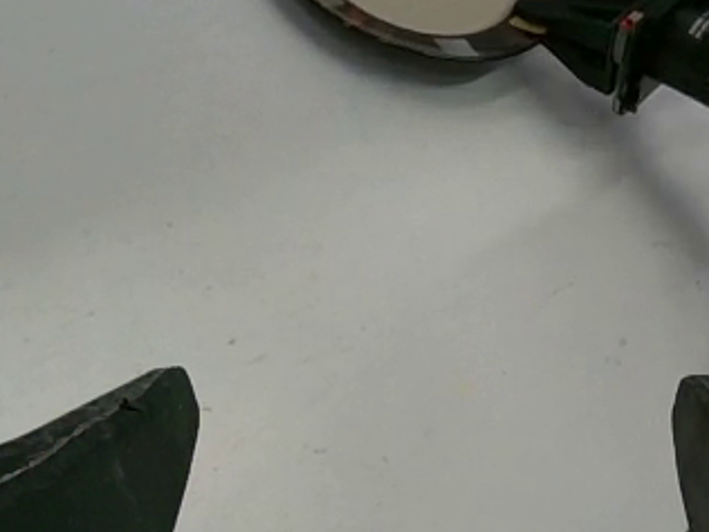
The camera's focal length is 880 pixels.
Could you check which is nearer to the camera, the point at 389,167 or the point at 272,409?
The point at 272,409.
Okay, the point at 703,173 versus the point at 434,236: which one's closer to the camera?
The point at 434,236.
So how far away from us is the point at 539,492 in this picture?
Roughly 18.0 inches.
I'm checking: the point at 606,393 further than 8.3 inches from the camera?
Yes.
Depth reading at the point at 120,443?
Roughly 4.9 inches.
